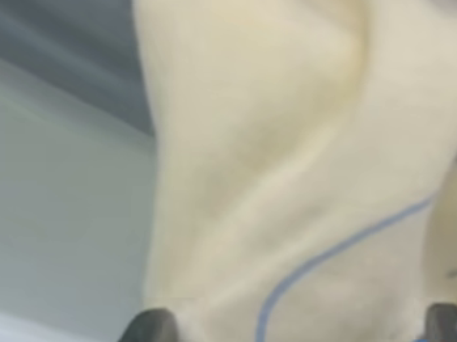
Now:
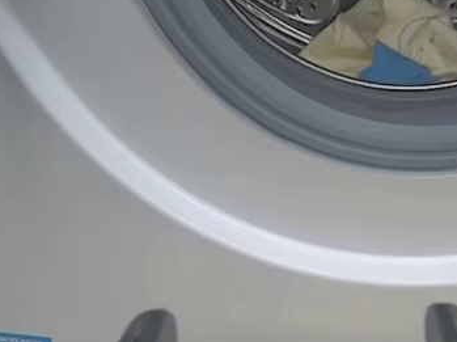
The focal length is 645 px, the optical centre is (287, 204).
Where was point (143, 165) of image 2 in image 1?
out of view
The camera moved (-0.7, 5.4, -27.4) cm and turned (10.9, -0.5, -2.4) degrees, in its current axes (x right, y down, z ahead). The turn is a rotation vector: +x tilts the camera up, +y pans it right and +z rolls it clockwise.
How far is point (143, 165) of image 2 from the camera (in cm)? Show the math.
Same point in image 1: out of view, so can't triangulate
Depth by eye ≈ 39.5 cm
